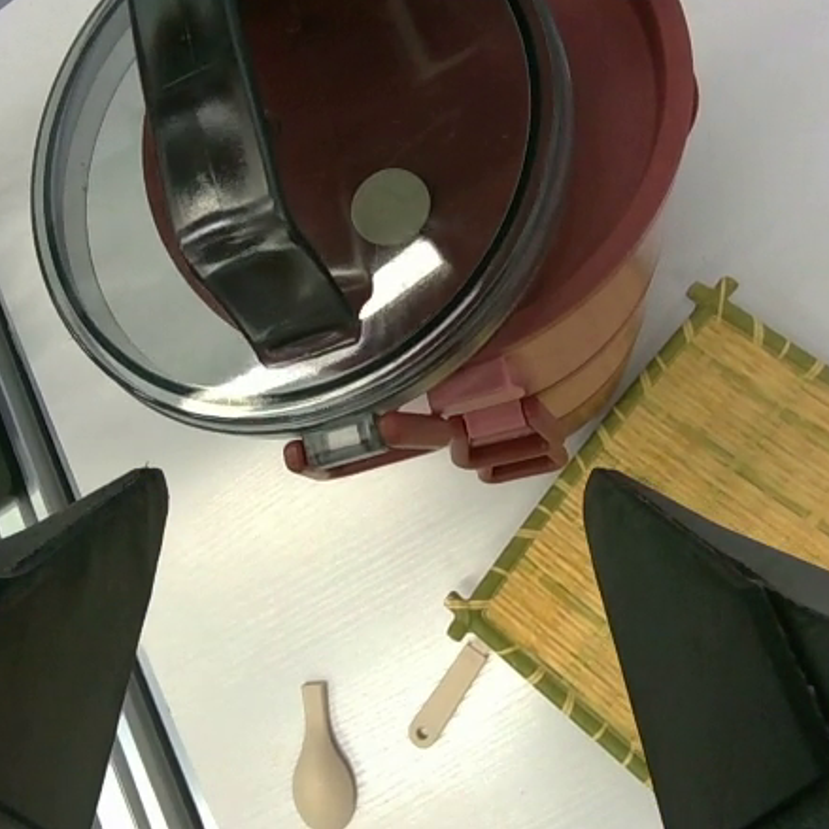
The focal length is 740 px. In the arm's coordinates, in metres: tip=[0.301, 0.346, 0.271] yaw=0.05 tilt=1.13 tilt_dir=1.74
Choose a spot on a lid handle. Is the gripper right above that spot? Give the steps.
Lid handle: pixel (253, 261)
Where the gripper would land: (506, 535)
Error right in the picture ≈ -0.020 m
Error up in the picture ≈ 0.043 m
Picture right, in the arm's axes = (cos(yaw), sin(yaw)) = (cos(0.05), sin(0.05)) = (0.999, 0.050)
Picture up, in the arm's axes = (-sin(yaw), cos(yaw)) = (-0.050, 0.999)
Move = error right × picture right + error up × picture up = -0.020 × (0.999, 0.050) + 0.043 × (-0.050, 0.999) = (-0.022, 0.042) m
New position = tip + move = (0.301, 0.346) + (-0.022, 0.042) = (0.279, 0.388) m
Distance to move = √((-0.022)² + 0.042²) = 0.047 m
Lined up (within 0.02 m)? 0.047 ≥ 0.02, so no
